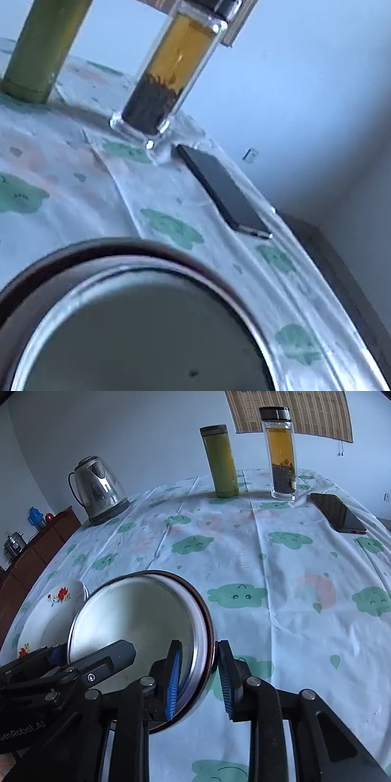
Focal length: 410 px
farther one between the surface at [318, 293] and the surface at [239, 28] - the surface at [239, 28]
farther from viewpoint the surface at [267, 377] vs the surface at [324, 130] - the surface at [324, 130]
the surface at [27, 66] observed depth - 41.8 cm
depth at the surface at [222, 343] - 14.7 cm
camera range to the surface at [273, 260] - 46.0 cm
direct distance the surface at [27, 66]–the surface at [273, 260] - 34.4 cm
